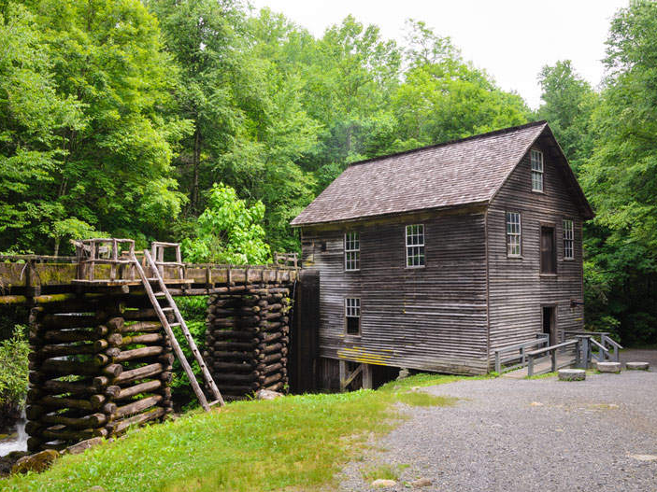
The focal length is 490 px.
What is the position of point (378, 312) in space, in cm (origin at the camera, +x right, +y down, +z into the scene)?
(208, 277, 2063)

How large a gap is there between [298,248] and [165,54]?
14.2 m

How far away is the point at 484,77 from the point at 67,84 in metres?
34.6

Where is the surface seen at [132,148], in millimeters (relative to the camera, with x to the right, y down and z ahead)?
(-8967, -4444, 22623)

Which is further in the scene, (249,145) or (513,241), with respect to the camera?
(249,145)

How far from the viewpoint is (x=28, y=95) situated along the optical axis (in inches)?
683

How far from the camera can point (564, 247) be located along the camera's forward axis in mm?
21574

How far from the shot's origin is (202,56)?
2908cm

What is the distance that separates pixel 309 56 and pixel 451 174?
99.2 ft

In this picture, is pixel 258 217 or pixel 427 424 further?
pixel 258 217

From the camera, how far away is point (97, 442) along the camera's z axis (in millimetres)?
9601

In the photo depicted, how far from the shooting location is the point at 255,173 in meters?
30.9

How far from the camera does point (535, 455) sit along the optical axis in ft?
26.1

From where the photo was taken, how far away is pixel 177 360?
77.5ft

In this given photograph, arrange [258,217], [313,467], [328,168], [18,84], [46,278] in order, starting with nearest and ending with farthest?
[313,467] < [46,278] < [18,84] < [258,217] < [328,168]

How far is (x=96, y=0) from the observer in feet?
74.9

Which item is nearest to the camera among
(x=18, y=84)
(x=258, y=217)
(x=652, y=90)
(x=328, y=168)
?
(x=18, y=84)

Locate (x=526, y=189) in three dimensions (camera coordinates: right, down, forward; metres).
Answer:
(7.78, -2.20, 19.35)

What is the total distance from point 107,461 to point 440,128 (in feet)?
113

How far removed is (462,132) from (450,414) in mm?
29163

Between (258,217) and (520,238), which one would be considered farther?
(258,217)

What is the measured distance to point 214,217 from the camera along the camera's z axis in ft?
80.7

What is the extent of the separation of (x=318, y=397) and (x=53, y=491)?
26.4 ft
